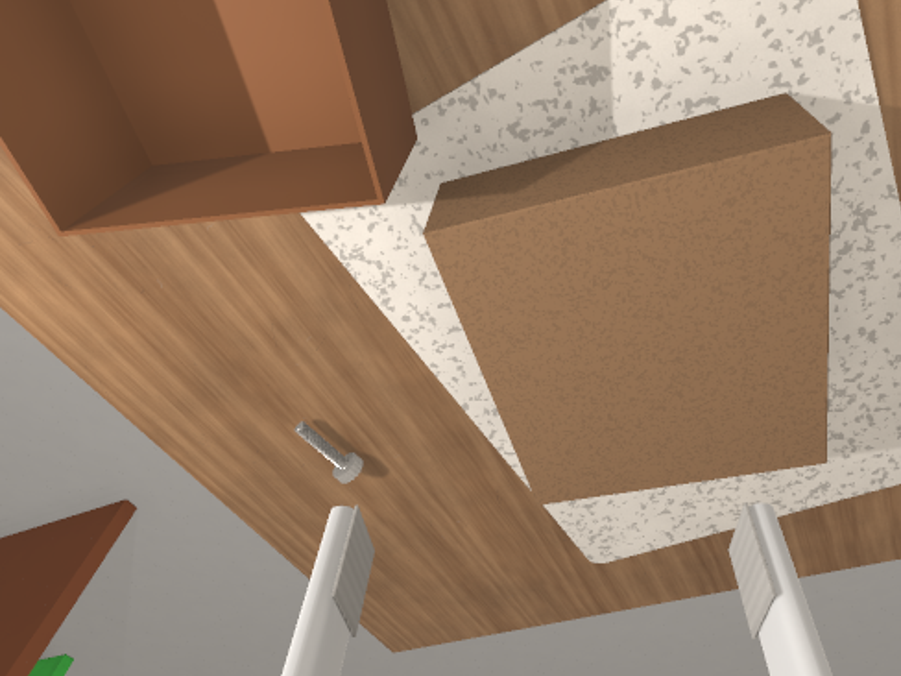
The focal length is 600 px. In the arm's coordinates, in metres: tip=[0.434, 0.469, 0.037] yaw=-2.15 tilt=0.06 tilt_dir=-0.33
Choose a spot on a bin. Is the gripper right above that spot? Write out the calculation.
Bin: pixel (192, 13)
Where the gripper would land: (547, 234)
Gap right in the picture ~ -0.141 m
Gap up in the picture ~ 0.076 m
Picture right, in the arm's axes = (cos(yaw), sin(yaw)) = (cos(-2.15), sin(-2.15)) = (-0.547, -0.837)
Picture up, in the arm's axes = (-sin(yaw), cos(yaw)) = (0.837, -0.547)
Move = gap right * picture right + gap up * picture up = -0.141 * (-0.547, -0.837) + 0.076 * (0.837, -0.547) = (0.141, 0.076) m
Target = tip + move = (0.434, 0.469) + (0.141, 0.076) = (0.575, 0.545) m
Length of the move = sqrt(0.141**2 + 0.076**2) = 0.160 m
Lined up (within 0.02 m)? 0.160 >= 0.02, so no
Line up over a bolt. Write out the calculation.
Bolt: pixel (344, 462)
Where the gripper would land: (547, 234)
Gap right in the picture ~ -0.133 m
Gap up in the picture ~ -0.186 m
Picture right, in the arm's axes = (cos(yaw), sin(yaw)) = (cos(-2.15), sin(-2.15)) = (-0.547, -0.837)
Picture up, in the arm's axes = (-sin(yaw), cos(yaw)) = (0.837, -0.547)
Move = gap right * picture right + gap up * picture up = -0.133 * (-0.547, -0.837) + (-0.186) * (0.837, -0.547) = (-0.083, 0.213) m
Target = tip + move = (0.434, 0.469) + (-0.083, 0.213) = (0.351, 0.682) m
Length of the move = sqrt((-0.083)**2 + 0.213**2) = 0.229 m
Already lined up (within 0.02 m)? 0.229 >= 0.02, so no
